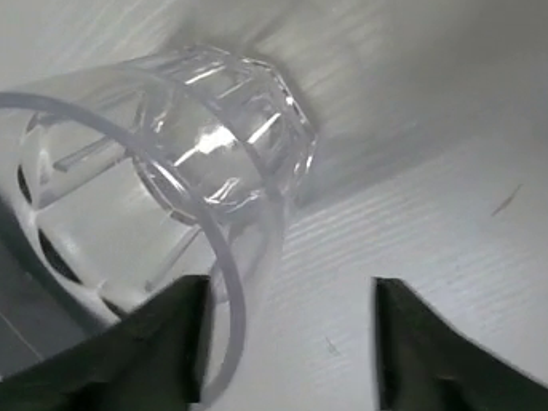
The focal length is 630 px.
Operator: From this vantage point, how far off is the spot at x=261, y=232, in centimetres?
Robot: 21.2 cm from the camera.
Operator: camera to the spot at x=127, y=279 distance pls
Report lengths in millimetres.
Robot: Approximately 249 mm.
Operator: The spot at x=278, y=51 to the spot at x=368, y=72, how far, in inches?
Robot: 1.1 in
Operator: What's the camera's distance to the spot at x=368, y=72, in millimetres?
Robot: 186 mm from the camera.
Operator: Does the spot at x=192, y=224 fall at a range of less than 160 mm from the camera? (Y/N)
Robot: N
